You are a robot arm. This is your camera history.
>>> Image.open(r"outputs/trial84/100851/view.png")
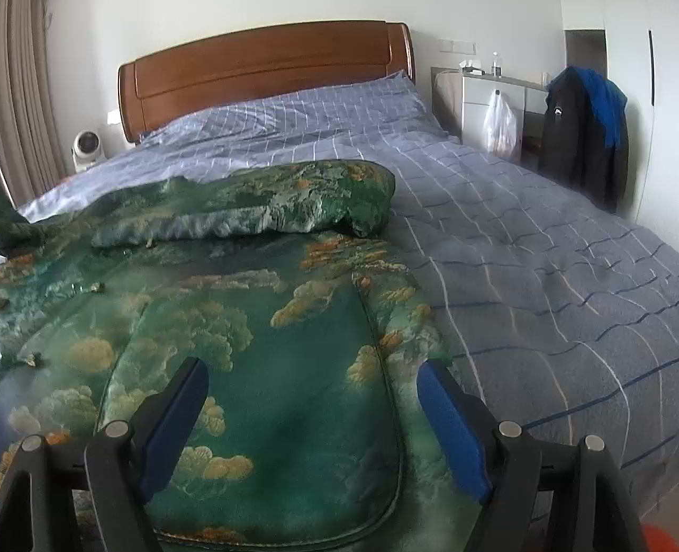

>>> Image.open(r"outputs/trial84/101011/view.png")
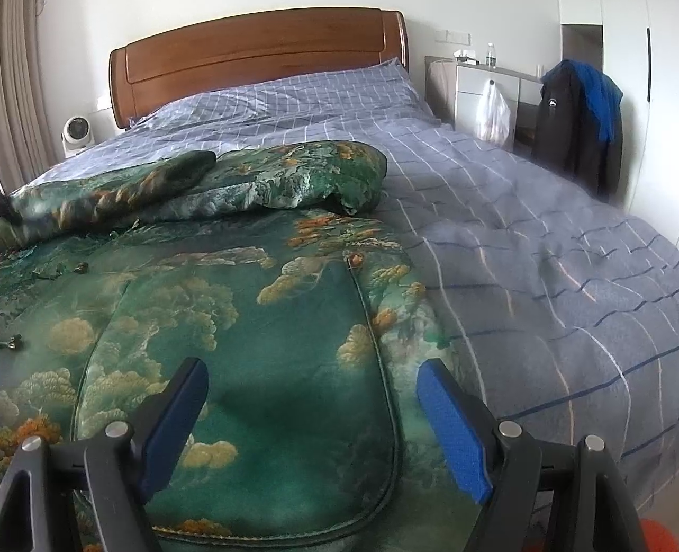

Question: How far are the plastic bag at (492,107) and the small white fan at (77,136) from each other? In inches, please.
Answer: About 100.1 inches apart.

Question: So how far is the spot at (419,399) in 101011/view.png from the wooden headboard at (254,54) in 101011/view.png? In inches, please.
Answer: About 76.7 inches.

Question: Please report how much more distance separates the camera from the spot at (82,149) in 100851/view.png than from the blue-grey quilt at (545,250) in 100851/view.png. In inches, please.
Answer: About 48.6 inches.

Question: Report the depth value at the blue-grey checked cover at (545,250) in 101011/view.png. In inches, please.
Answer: Looks like 10.8 inches.

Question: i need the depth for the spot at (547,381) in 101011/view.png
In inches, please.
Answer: 5.3 inches from the camera.

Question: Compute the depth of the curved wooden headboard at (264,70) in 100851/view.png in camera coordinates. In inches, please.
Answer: It's 61.4 inches away.

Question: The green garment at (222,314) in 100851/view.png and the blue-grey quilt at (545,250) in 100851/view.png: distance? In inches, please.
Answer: About 13.1 inches.

